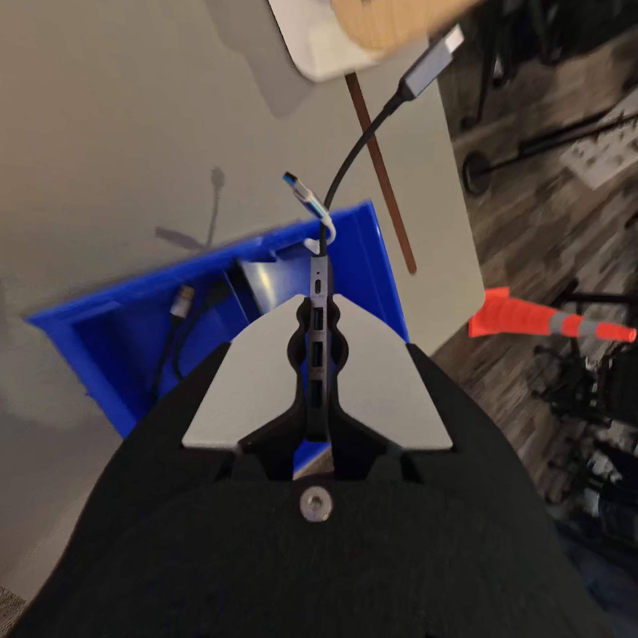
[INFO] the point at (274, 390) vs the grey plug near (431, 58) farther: The grey plug near (431, 58).
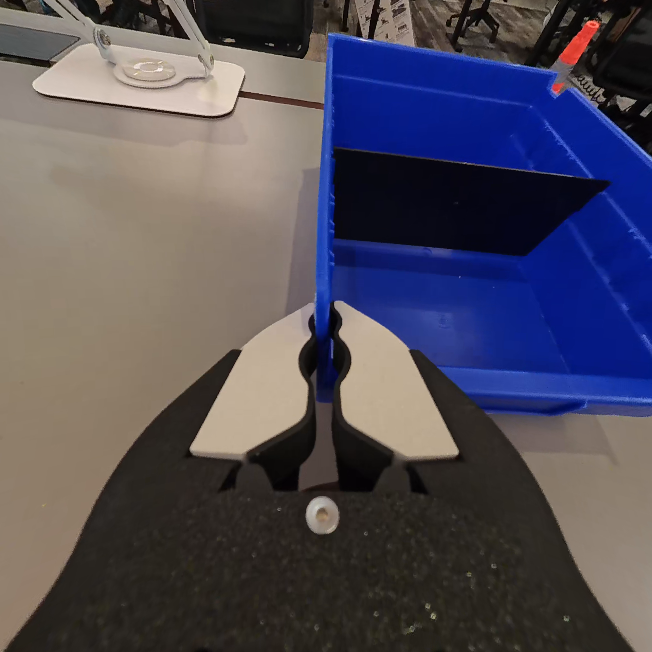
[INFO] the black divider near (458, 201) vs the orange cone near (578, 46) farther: The orange cone.
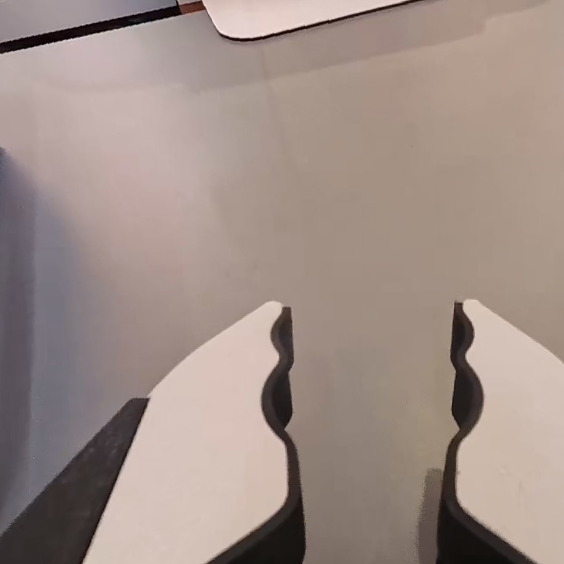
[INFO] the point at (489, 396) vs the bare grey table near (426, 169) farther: The bare grey table near (426, 169).
